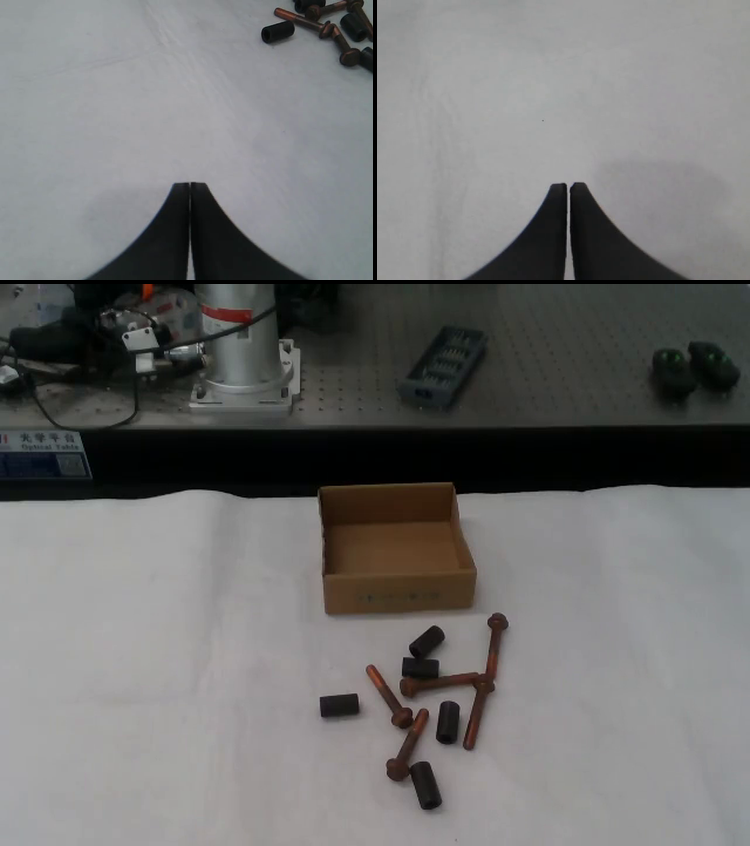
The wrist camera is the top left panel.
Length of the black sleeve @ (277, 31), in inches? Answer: 1.5 in
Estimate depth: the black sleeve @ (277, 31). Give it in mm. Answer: 330 mm
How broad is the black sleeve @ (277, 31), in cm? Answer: 1.9 cm
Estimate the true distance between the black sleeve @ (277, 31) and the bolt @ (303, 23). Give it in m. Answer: 0.052 m
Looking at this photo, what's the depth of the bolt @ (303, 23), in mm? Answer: 356 mm
